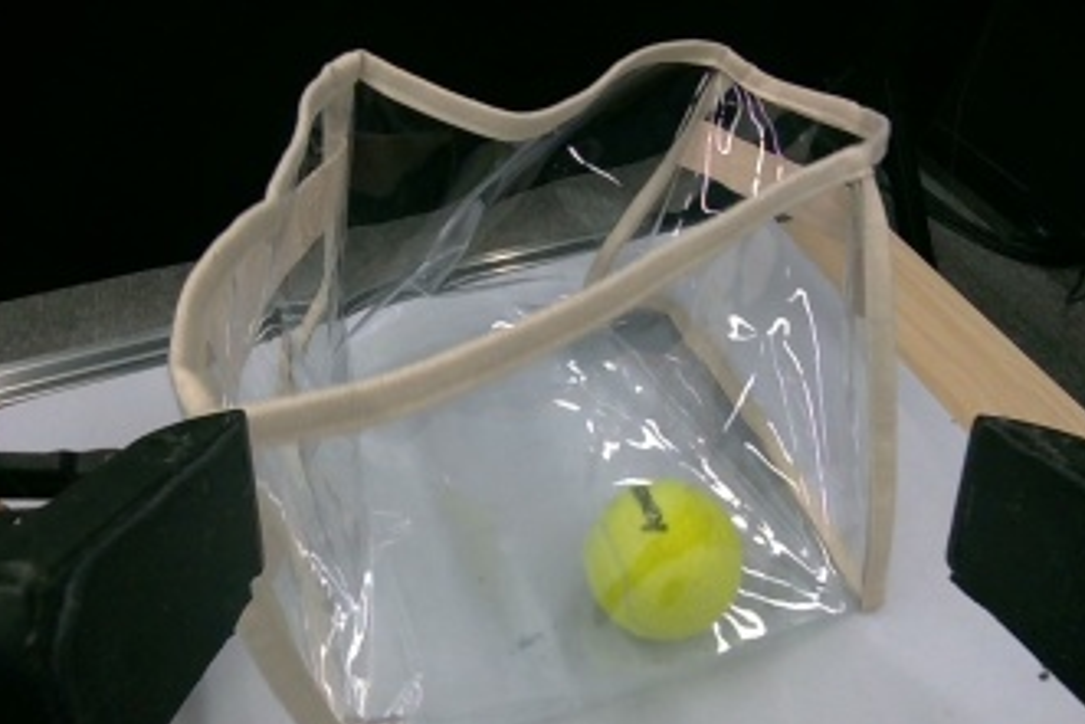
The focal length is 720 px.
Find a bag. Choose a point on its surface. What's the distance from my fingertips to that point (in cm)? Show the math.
Where the fingertips would meet: at (599, 433), depth ≈ 11.2 cm
Bag: at (647, 345), depth ≈ 42.8 cm
Ahead = object depth - fingertip depth = 42.8 - 11.2 = 31.6 cm
Right of the fingertips ≈ 5.4 cm
Down from the fingertips ≈ -3.4 cm
Distance = √(ahead² + right² + down²) = √(31.6² + 5.4² + (-3.4)²) = 32.2 cm
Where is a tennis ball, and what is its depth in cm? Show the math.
Pixel: (663, 552)
Opposite edges: (609, 504), (720, 615)
Apparent size = √((720 - 609)² + (615 - 504)²) = 157 px
Physical size ≈ 6.4 cm
Distance from the camera = focal length × physical size / apparent size = 720 × 6.4 / 157 = 29.4 cm
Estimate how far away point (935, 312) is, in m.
0.475
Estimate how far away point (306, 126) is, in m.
0.229
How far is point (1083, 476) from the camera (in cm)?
7.4
